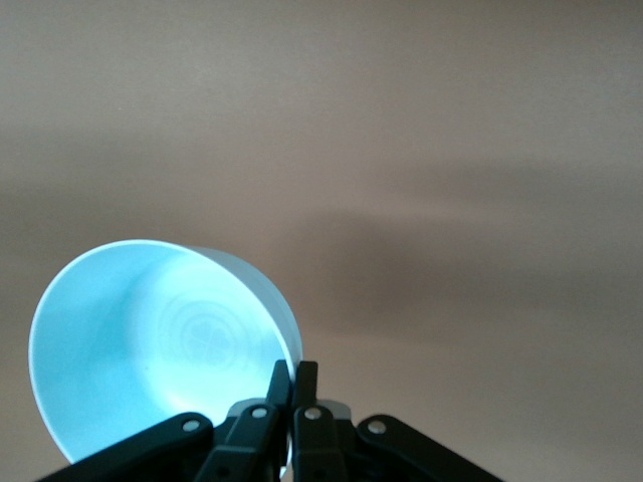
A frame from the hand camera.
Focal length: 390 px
What's the distance to the spot at pixel (x=354, y=388) from the camera position?
[A] 417 mm
[B] 896 mm
[A] 417 mm
The spot at pixel (x=142, y=80) or the blue bowl near (x=152, y=340): which one is nearer the camera?
[A] the blue bowl near (x=152, y=340)
[B] the spot at pixel (x=142, y=80)
[A] the blue bowl near (x=152, y=340)
I need to know if the spot at pixel (x=465, y=76) is closer than 610 mm to the camera.
[A] No
[B] Yes
[B] Yes
From the camera, how far is the spot at pixel (x=51, y=18)?
[A] 197 mm
[B] 335 mm
[B] 335 mm
Estimate the true distance between the spot at pixel (x=142, y=80) and the blue bowl near (x=152, y=340).
[A] 546 mm
[B] 1182 mm
[C] 253 mm
[D] 2555 mm
[C] 253 mm
how far away is the spot at pixel (x=96, y=143) from the camera in this shot
[A] 365 mm
[B] 601 mm
[A] 365 mm
If I'm looking through this camera, how far away is the spot at pixel (x=157, y=431)?
[A] 67 mm
[B] 108 mm
[B] 108 mm
From the spot at pixel (x=51, y=18), how far is the spot at pixel (x=354, y=388)?
[A] 450 mm
[B] 666 mm
[C] 304 mm
[A] 450 mm
